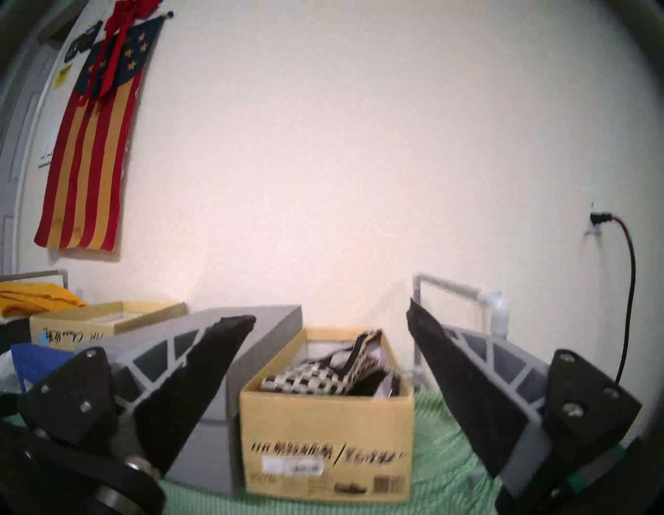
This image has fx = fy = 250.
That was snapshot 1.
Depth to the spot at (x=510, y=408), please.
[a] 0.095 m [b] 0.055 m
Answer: [b]
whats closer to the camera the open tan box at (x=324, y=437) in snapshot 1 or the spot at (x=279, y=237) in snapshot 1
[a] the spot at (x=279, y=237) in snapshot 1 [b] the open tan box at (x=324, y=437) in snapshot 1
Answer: [b]
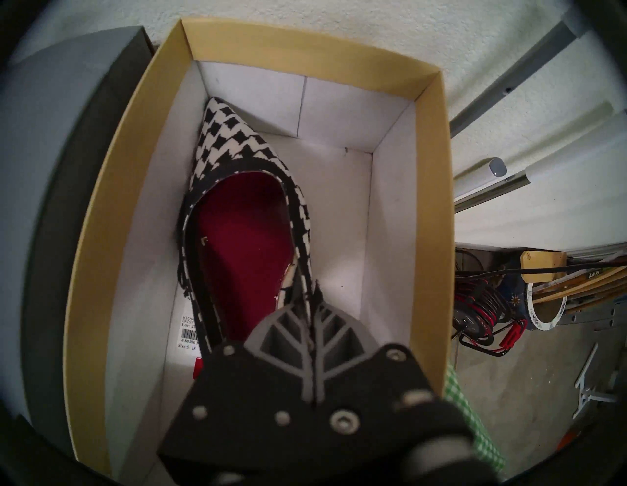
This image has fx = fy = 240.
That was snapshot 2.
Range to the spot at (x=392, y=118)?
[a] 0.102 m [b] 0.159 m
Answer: [b]
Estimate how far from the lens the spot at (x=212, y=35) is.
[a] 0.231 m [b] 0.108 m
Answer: [b]
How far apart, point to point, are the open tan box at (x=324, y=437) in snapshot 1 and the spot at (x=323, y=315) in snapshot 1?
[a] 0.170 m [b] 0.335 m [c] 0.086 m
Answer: [b]
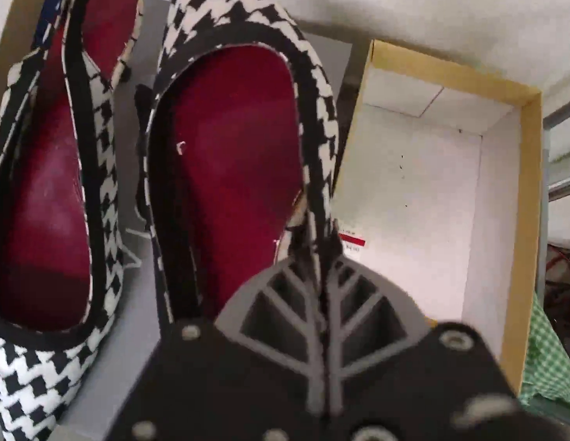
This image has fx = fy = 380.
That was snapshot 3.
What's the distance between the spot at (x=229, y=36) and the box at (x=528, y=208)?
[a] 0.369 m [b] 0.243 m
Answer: [b]
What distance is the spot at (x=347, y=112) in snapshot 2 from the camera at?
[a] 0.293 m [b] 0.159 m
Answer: [b]
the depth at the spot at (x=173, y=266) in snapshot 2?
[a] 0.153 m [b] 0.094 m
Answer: [a]
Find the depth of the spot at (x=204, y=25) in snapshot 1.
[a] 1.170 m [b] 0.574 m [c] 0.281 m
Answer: [b]
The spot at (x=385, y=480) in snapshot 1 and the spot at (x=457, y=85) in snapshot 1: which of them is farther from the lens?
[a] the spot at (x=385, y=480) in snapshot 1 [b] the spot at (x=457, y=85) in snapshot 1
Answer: [b]
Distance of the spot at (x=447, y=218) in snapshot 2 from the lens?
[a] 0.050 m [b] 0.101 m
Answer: [b]
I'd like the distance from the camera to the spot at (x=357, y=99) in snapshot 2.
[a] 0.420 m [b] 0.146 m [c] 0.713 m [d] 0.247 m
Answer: [b]
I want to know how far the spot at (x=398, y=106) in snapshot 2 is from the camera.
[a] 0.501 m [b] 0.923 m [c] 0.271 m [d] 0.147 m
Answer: [d]
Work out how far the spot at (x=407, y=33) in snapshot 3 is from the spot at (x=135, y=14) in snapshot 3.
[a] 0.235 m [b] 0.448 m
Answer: [a]
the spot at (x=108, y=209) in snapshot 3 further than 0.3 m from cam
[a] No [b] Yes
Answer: [a]
